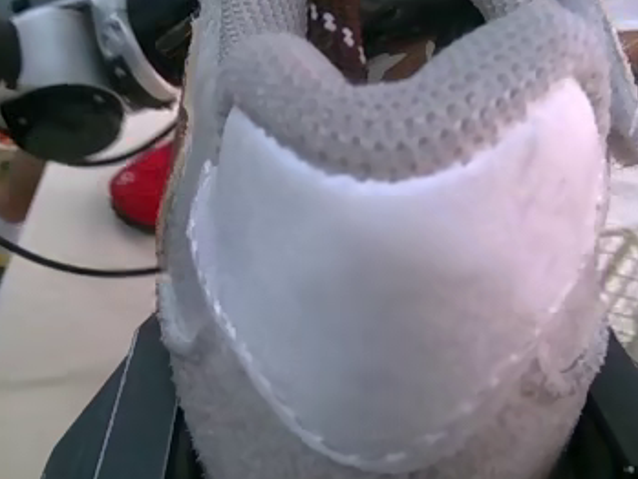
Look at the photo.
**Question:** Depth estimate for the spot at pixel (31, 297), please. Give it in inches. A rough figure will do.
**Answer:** Approximately 18 in.

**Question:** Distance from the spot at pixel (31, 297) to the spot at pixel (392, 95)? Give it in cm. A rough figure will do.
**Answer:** Roughly 45 cm in a straight line.

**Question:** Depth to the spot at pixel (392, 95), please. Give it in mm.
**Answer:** Roughly 59 mm from the viewpoint.

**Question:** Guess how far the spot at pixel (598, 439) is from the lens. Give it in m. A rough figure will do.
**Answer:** 0.07 m from the camera.

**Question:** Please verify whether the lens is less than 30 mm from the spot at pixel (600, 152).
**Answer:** No.

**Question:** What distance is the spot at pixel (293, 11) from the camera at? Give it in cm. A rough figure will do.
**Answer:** 7 cm or so.

